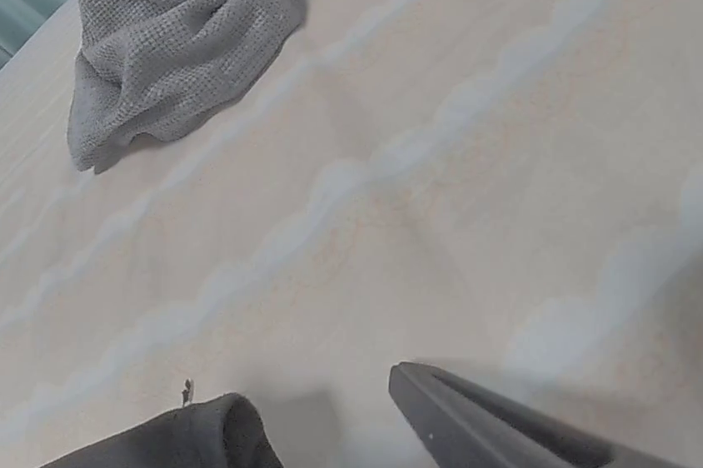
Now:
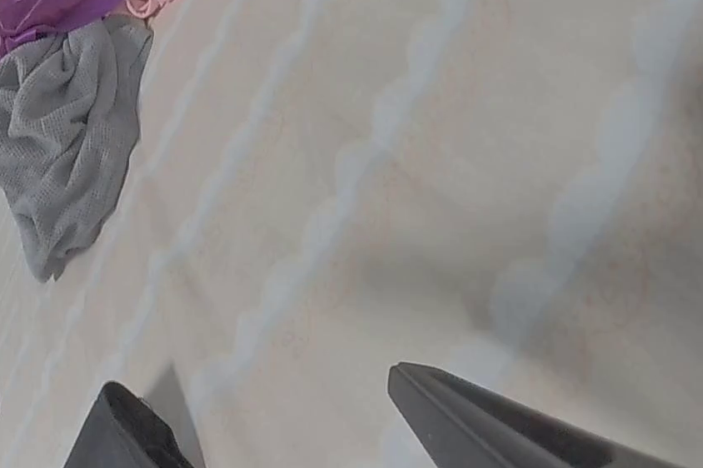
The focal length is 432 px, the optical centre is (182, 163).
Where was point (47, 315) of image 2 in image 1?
[68, 215]
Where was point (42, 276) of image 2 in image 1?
[82, 161]
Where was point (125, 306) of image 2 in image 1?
[234, 233]
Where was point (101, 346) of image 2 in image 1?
[162, 283]
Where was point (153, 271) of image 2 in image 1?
[316, 194]
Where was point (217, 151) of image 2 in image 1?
[487, 51]
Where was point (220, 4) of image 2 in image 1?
out of view
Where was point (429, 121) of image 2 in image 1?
out of view
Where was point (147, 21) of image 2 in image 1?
out of view
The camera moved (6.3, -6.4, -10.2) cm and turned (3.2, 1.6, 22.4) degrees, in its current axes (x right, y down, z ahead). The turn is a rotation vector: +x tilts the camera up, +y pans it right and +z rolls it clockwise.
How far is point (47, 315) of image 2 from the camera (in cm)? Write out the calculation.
In image 1: (68, 215)
Lens distortion: too large to triangulate
Depth by eye ≈ 38.6 cm
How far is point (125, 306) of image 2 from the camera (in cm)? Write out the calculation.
In image 1: (234, 233)
Lens distortion: small
With the camera's turn undone = (234, 233) rotated by (-3.2, -1.6, -22.4) degrees = (250, 234)
Parallax in x = 250 - 125 = 125 px
Pixels from centre = 250 - 182 = 68 px
Depth = (focal length × move right - pixels from centre × move ahead) / parallax = (432 × 6.3 - 68 × (-10.2)) / 125 = (2721.6 - (-693.6)) / 125 = 3415.2 / 125 = 27.3 cm
